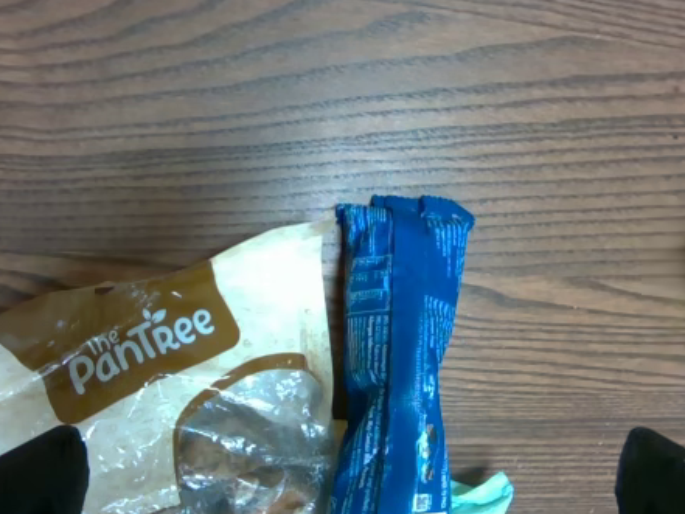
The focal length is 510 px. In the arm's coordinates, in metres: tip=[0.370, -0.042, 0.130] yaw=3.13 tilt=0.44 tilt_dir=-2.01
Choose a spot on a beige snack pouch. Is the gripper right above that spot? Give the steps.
Beige snack pouch: at (176, 362)
Spot straight below the gripper: (290, 347)
Error right in the picture ≈ -0.042 m
Error up in the picture ≈ -0.002 m
Picture right, in the arm's axes = (cos(yaw), sin(yaw)) = (cos(3.13), sin(3.13)) = (-1.000, 0.012)
Picture up, in the arm's axes = (-sin(yaw), cos(yaw)) = (-0.012, -1.000)
Move = error right × picture right + error up × picture up = -0.042 × (-1.000, 0.012) + (-0.002) × (-0.012, -1.000) = (0.042, 0.001) m
Target = tip + move = (0.370, -0.042) + (0.042, 0.001) = (0.412, -0.041) m
Distance to move = √(0.042² + 0.001²) = 0.042 m
Lined up (within 0.02 m)? 0.042 ≥ 0.02, so no
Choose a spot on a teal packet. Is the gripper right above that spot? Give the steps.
Teal packet: at (479, 503)
Spot straight below the gripper: (290, 347)
Error right in the picture ≈ 0.090 m
Error up in the picture ≈ -0.078 m
Picture right, in the arm's axes = (cos(yaw), sin(yaw)) = (cos(3.13), sin(3.13)) = (-1.000, 0.012)
Picture up, in the arm's axes = (-sin(yaw), cos(yaw)) = (-0.012, -1.000)
Move = error right × picture right + error up × picture up = 0.090 × (-1.000, 0.012) + (-0.078) × (-0.012, -1.000) = (-0.089, 0.079) m
Target = tip + move = (0.370, -0.042) + (-0.089, 0.079) = (0.281, 0.037) m
Distance to move = √((-0.089)² + 0.079²) = 0.119 m
Lined up (within 0.02 m)? 0.119 ≥ 0.02, so no
